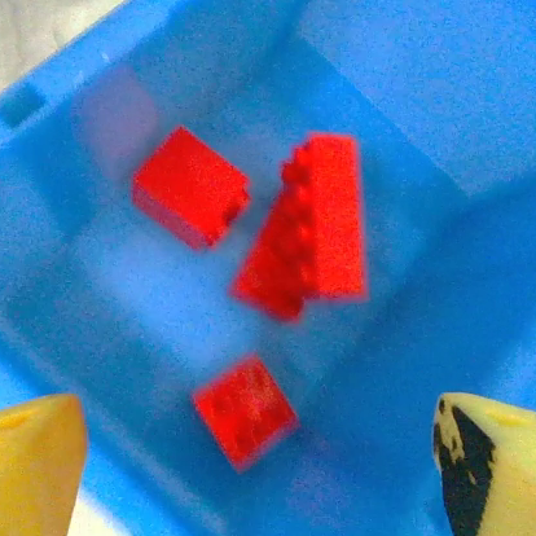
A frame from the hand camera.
fingertips → the red bricks at pixel column 310, row 228 ... 11 centimeters
